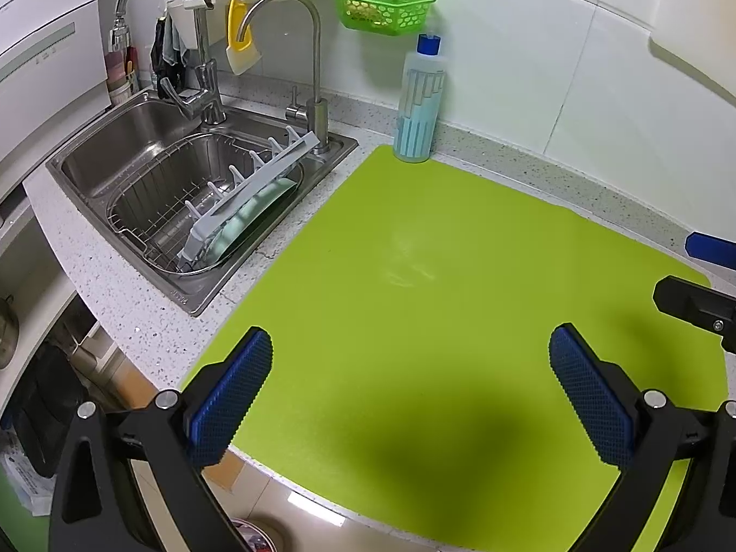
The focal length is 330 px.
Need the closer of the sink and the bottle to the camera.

the bottle

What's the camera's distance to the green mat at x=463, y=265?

approx. 41.3 centimetres

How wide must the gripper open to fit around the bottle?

approx. 6.2 centimetres

